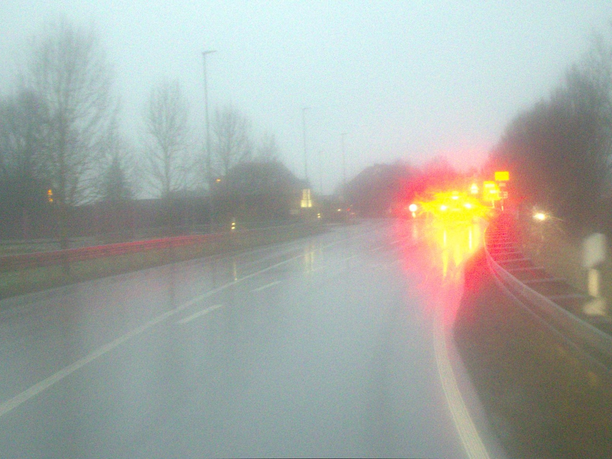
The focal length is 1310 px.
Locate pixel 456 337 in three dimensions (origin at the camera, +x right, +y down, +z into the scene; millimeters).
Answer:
(1684, 1204, 14690)

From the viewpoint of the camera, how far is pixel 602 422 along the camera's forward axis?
9.31 metres

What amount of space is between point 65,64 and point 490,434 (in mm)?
34674

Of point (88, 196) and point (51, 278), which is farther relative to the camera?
point (88, 196)

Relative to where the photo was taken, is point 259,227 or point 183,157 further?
point 183,157

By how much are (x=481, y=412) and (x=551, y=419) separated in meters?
0.52

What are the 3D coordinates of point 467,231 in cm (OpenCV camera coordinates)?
(919, 13, 7430)

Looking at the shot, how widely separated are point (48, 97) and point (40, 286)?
15.0 metres

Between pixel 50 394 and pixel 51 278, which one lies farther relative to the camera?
pixel 51 278

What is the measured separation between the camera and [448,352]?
43.2 feet

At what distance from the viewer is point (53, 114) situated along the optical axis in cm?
4132

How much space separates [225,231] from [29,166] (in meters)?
13.0

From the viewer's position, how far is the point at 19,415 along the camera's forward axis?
9.63 meters

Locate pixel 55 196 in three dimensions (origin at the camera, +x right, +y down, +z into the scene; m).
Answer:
(-7.92, -1.03, 41.55)

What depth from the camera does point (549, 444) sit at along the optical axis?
28.0ft

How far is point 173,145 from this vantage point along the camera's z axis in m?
56.6

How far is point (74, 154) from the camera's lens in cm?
4156

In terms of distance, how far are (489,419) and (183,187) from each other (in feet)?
158

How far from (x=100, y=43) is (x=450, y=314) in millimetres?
26557

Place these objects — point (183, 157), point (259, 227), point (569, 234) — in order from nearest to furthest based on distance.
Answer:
point (569, 234)
point (259, 227)
point (183, 157)

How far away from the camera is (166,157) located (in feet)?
185

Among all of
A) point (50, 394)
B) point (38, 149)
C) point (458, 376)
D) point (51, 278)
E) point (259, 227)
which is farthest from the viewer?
point (259, 227)

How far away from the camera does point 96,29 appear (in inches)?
1612
